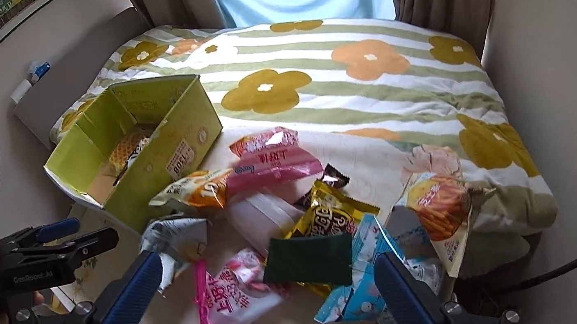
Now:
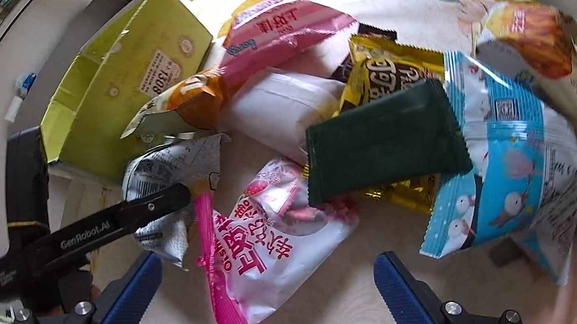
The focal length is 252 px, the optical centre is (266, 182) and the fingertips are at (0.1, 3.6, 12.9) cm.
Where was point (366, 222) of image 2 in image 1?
[293, 297]
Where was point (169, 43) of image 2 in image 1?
[192, 133]
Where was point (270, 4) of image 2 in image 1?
[270, 139]
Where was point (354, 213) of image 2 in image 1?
[287, 291]
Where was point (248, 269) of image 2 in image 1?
[222, 309]
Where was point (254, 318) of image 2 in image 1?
out of view
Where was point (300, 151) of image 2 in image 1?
[264, 250]
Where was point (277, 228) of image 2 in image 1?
[242, 291]
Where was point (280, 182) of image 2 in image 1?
[249, 265]
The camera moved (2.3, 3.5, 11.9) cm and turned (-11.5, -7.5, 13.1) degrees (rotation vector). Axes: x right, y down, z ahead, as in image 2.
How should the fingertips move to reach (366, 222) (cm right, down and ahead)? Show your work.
Match in image 1: (293, 297)
Lens distortion: small
Without the rotation = (293, 297) rotated by (11.5, 7.5, -13.1) degrees = (343, 231)
Shift in x = 343 - 366 = -23 px
Pixels from centre = 343 - 266 = 77 px
Depth = (focal length * move right - pixels from centre * move ahead) / shift = (252 * 2.3 - 77 * 11.9) / (-23) = (579.6 - 916.3) / (-23) = -336.7 / (-23) = 14.6 cm
Right of the camera ~ 6.2 cm
Down from the camera ~ 2.5 cm
From the fingertips = (right, down, depth) - fingertips = (6.2, 2.5, 14.6) - (0.1, 3.6, 12.9) = (6.1, -1.1, 1.7) cm
Would the fingertips close on that exact spot? no
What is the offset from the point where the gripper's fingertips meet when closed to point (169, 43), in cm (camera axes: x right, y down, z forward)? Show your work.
Match in image 1: (192, 133)
Lens distortion: too large to triangulate
Estimated depth ~ 24.5 cm
Right of the camera ~ -11.3 cm
Down from the camera ~ -16.3 cm
From the fingertips = (right, down, depth) - fingertips = (-11.3, -16.3, 24.5) - (0.1, 3.6, 12.9) = (-11.4, -19.9, 11.6) cm
Would the fingertips close on that exact spot? no
